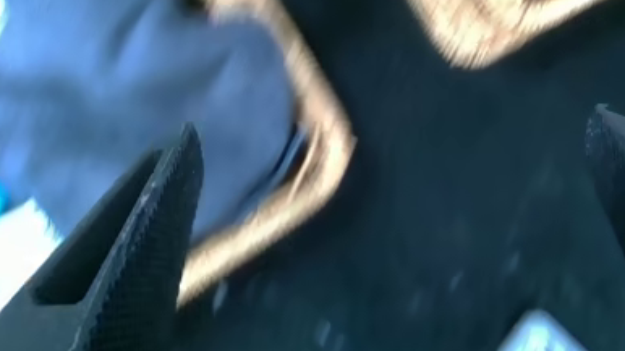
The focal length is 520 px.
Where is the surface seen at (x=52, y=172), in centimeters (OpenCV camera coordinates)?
(-10.0, -0.1, 20.9)

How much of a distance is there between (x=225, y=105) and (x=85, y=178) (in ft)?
0.200

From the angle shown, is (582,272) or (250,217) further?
(582,272)

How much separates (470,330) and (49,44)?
24.4 centimetres

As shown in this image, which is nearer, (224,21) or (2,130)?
(224,21)

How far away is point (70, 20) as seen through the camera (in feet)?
0.627

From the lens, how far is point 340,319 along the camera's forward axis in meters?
0.276

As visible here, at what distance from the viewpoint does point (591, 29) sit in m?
0.308

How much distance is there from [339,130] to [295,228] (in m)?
0.080

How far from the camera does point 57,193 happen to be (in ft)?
0.684

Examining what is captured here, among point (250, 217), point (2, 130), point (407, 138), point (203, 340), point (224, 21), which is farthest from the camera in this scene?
point (407, 138)

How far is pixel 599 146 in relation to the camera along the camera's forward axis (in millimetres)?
111

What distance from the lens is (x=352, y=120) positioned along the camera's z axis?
284 mm

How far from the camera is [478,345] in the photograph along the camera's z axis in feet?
0.935

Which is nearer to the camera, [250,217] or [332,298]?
[250,217]

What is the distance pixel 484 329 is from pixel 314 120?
6.29 inches

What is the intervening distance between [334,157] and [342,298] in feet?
0.317

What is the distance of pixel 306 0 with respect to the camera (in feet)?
0.935

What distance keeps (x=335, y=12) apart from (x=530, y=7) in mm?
105

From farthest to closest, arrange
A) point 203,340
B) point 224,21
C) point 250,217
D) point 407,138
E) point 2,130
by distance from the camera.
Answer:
1. point 407,138
2. point 203,340
3. point 2,130
4. point 250,217
5. point 224,21

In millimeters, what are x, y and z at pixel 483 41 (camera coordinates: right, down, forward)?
(91, -72, 270)

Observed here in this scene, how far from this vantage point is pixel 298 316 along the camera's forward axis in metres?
0.273

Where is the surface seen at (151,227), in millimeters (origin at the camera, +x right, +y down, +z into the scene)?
(-27, 9, 92)
